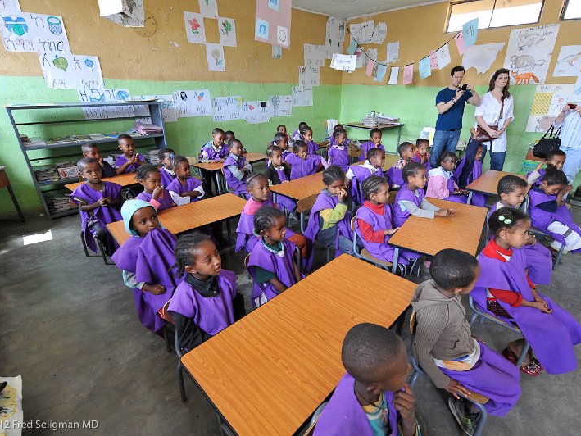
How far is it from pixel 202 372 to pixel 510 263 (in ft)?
5.34

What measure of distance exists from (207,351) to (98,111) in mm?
4633

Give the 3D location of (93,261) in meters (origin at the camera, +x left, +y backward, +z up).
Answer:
(2.05, -3.16, -0.46)

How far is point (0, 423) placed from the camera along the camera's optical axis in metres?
1.19

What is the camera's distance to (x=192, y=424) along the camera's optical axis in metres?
1.59

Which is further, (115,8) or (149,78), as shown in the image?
(149,78)

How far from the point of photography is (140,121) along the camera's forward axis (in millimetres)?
4839

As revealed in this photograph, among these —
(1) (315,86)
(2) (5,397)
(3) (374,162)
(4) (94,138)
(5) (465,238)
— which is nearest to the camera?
(2) (5,397)

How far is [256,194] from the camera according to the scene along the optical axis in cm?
240

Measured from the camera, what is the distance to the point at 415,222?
2277 millimetres

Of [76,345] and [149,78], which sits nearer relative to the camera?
[76,345]

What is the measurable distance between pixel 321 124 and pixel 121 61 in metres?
4.43

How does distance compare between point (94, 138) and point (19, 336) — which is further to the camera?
point (94, 138)

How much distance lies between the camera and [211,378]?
105 centimetres

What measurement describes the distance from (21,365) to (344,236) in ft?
7.95

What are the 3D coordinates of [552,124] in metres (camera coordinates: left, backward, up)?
(-4.26, -4.67, 1.52)

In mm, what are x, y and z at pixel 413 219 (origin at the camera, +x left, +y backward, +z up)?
(-986, -2334, -10)

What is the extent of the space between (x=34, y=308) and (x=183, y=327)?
6.37 ft

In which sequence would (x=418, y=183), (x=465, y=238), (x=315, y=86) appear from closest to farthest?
(x=465, y=238) < (x=418, y=183) < (x=315, y=86)

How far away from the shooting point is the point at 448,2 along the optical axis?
5350 mm

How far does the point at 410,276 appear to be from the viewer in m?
2.65

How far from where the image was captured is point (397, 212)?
2564mm

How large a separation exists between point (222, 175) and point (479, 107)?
3.86 m
